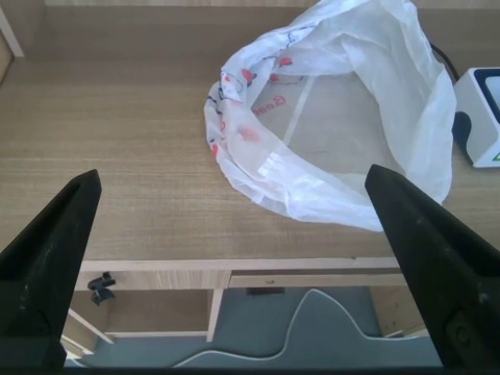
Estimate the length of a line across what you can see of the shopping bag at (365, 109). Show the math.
Physical size: about 25.5 cm
Endpoints: (226, 178), (446, 69)
Apparent size = sqrt((446 - 226)^2 + (178 - 69)^2) = 246 px
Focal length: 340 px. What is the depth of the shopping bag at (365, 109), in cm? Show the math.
Depth = focal length * physical size / apparent size = 340 * 25.5 / 246 = 35.2 cm
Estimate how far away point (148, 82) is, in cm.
47.0
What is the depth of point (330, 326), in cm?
97.7
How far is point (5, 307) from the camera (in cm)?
7.3
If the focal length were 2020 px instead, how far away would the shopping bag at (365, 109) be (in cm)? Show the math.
Depth = focal length * physical size / apparent size = 2020 * 25.5 / 246 = 209.4 cm
